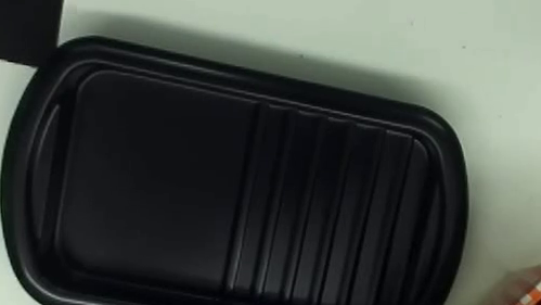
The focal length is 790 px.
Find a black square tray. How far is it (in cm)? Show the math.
Location: (231, 195)
Opposite edges: (2, 158), (461, 256)
Size in pixels = sqrt((461 - 2)**2 + (256 - 158)**2) = 469 px
Physical size ~ 26.1 cm
Depth = focal length * physical size / size in pixels = 790 * 26.1 / 469 = 44.0 cm
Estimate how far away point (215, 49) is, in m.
0.455
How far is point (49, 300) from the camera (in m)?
0.444
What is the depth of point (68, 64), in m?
0.430
